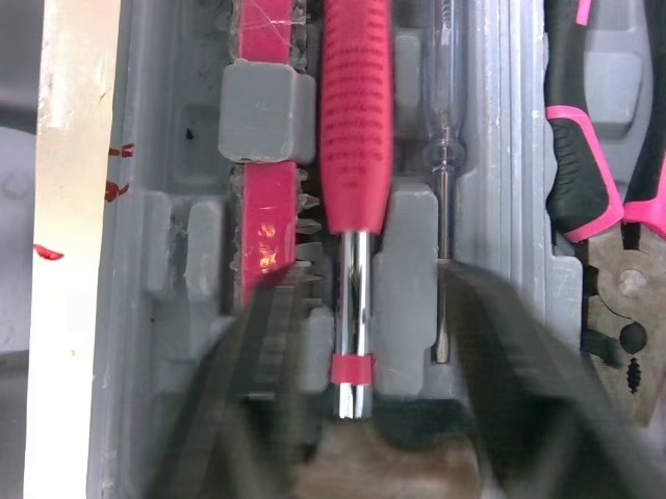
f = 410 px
The depth of the surface at 485,320 is 7.8 centimetres.
The depth of the surface at 106,108 is 13.4 centimetres.
The distance between the lens and the surface at 160,251 is 12.7 centimetres.
The camera sees the surface at 634,99 at a depth of 13.0 centimetres.
In camera coordinates, the surface at 465,16 has a depth of 13.1 centimetres.
The camera sees the surface at 570,163 at a depth of 12.6 centimetres.
The range from the camera to the surface at 258,56 is 12.7 centimetres.
